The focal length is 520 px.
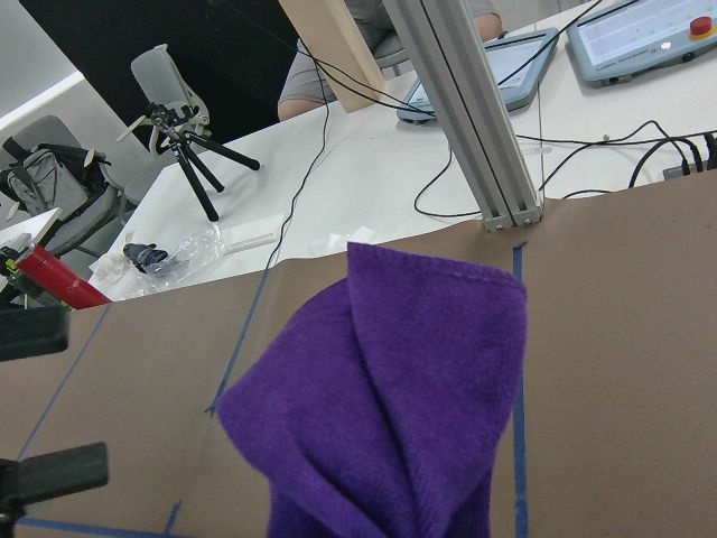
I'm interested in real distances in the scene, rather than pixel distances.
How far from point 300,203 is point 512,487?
79.7cm

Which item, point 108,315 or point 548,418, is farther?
point 108,315

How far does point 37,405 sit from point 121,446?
297mm

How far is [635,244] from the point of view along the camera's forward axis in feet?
1.744

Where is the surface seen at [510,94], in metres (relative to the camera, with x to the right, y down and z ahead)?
(0.275, -0.316, 0.948)

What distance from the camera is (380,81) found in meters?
1.262

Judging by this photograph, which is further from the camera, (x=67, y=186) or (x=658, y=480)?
(x=67, y=186)

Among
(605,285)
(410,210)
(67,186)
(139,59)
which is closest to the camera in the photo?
(605,285)

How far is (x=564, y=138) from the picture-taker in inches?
33.34

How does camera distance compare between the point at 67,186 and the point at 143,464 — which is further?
the point at 67,186

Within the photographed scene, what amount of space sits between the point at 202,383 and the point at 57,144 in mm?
2639

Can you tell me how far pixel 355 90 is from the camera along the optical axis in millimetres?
1231

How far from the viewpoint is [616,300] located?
502 mm

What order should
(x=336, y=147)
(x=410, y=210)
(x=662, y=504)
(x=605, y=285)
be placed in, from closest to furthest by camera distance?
(x=662, y=504), (x=605, y=285), (x=410, y=210), (x=336, y=147)

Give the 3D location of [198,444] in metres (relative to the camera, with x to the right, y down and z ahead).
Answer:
(-0.204, 0.224, 0.655)

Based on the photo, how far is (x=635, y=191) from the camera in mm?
574

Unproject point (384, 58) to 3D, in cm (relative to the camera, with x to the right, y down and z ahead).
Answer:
(6.9, -58.0, 144.1)

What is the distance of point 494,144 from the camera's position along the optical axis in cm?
53.8

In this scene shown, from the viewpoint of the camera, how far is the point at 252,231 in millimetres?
1133

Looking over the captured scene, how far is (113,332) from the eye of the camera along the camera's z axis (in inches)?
37.13

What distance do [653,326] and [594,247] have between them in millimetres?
115

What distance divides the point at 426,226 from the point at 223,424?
2.346 ft

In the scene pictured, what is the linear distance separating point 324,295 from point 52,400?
87.2 centimetres
